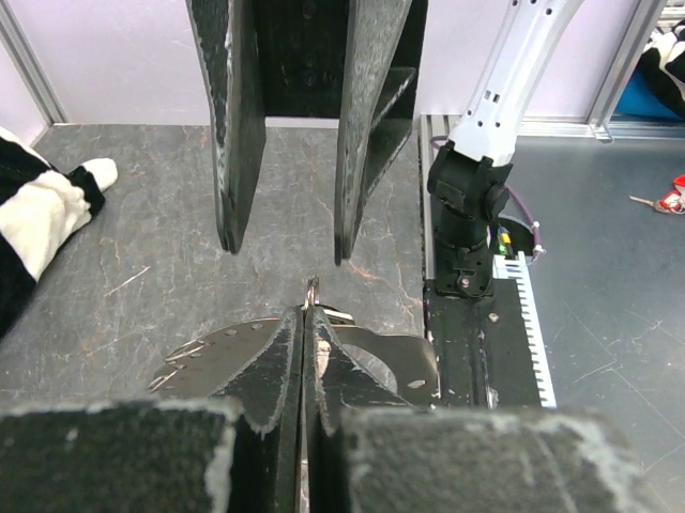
Q1. Okay, the spot at pixel [410, 229] versus the spot at pixel [611, 415]: which one's closer to the camera?
A1. spot at pixel [611, 415]

Q2. camera distance: the spot at pixel [561, 70] less than the spot at pixel [363, 254]? Write 1 for yes and 0 for no.
A2. 0

Q3. Report the point-to-point distance between the spot at pixel [561, 70] and the spot at pixel [338, 242]. Answer in meters.
A3. 0.779

Q4. What's the depth to the spot at pixel [347, 307]? Answer in meters.
A4. 0.574

Q5. How much more distant than the spot at pixel [338, 242] is the spot at pixel [161, 81]? Answer in meters.
A5. 0.699

